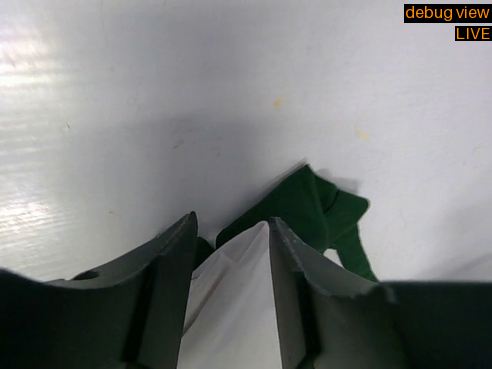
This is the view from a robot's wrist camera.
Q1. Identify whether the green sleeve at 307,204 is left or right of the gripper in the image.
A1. right

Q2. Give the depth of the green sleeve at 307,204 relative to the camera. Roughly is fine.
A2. 0.18 m

